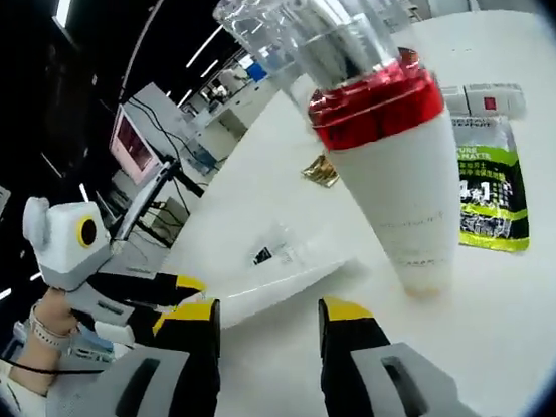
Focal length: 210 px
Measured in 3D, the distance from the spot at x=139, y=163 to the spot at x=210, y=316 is 697 millimeters.
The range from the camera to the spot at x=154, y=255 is 1397 millimeters.
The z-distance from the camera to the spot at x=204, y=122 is 3197 millimeters.
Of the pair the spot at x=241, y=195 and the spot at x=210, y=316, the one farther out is the spot at x=241, y=195.
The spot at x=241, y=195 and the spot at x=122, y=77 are 4094 millimeters apart.
